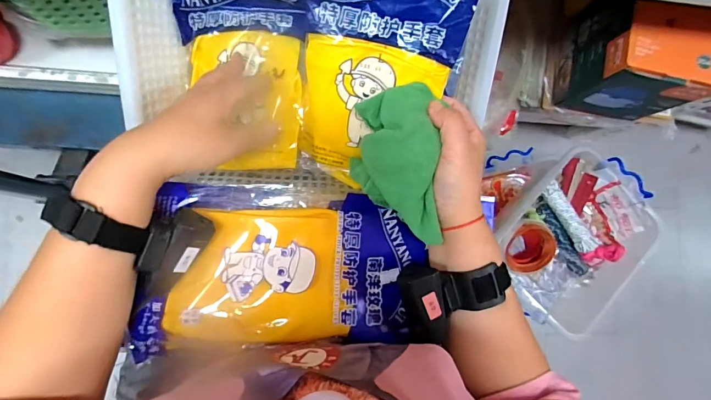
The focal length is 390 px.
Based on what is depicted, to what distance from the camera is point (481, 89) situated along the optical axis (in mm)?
386

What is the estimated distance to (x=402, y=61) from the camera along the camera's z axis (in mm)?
330

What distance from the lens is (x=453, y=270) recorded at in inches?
13.80

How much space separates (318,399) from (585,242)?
27.37 inches

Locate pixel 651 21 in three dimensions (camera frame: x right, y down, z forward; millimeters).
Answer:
(379, -228, 503)

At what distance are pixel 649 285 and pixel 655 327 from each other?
4.45 inches

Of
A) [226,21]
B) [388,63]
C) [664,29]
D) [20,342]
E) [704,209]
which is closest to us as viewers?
[20,342]

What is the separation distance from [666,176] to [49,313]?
1348 mm

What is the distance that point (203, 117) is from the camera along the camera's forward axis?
12.12 inches

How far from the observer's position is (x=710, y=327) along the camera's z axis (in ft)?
3.325

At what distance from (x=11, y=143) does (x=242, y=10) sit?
0.658m

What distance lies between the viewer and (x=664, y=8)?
0.491 metres

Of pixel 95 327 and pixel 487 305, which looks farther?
pixel 487 305

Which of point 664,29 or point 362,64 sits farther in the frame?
point 664,29

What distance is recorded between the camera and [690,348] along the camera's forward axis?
1.017 meters

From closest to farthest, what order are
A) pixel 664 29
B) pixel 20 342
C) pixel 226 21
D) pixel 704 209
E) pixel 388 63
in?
pixel 20 342, pixel 388 63, pixel 226 21, pixel 664 29, pixel 704 209

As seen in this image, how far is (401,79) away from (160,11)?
24.3cm

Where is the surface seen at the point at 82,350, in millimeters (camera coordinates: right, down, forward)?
(-189, 104, 272)

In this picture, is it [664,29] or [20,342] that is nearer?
[20,342]

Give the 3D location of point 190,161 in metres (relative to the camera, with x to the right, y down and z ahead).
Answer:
(-0.127, -0.029, 0.302)

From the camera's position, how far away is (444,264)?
35.7 cm

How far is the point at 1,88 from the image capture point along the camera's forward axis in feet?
2.355

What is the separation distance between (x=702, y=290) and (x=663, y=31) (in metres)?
0.855
